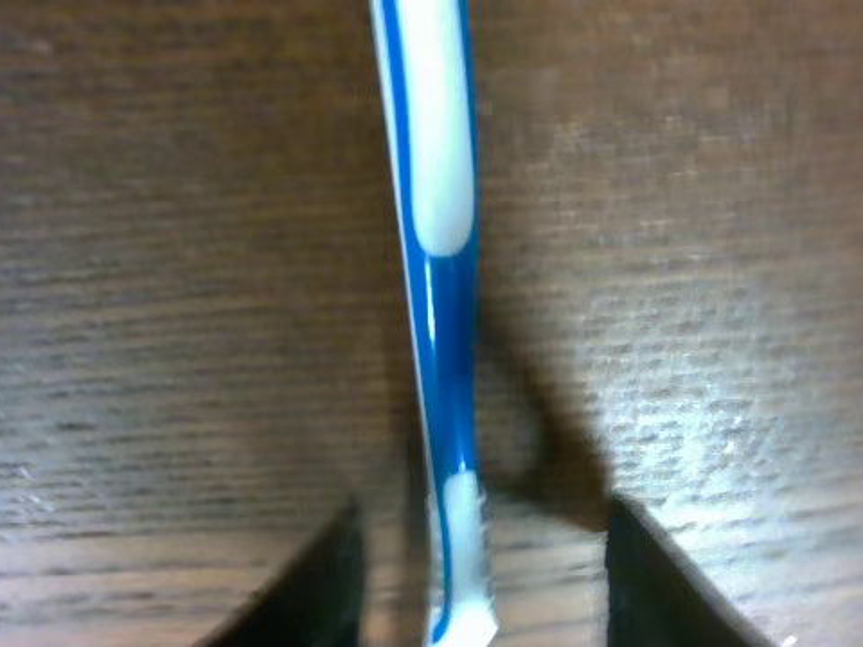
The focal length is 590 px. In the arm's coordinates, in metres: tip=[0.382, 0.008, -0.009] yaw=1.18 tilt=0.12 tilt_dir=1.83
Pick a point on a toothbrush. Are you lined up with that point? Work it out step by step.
Toothbrush: pixel (421, 26)
Spot straight below the gripper: (460, 535)
Error right in the image ≈ -0.006 m
Error up in the image ≈ 0.074 m
Image right, in the arm's axes = (cos(yaw), sin(yaw)) = (cos(1.18), sin(1.18)) = (0.381, 0.925)
Image up, in the arm's axes = (-sin(yaw), cos(yaw)) = (-0.925, 0.381)
Move = error right × image right + error up × image up = -0.006 × (0.381, 0.925) + 0.074 × (-0.925, 0.381) = (-0.071, 0.023) m
Goal = tip + move = (0.382, 0.008) + (-0.071, 0.023) = (0.311, 0.031) m
Distance to move = √((-0.071)² + 0.023²) = 0.075 m
Lined up (within 0.02 m)? 0.075 ≥ 0.02, so no
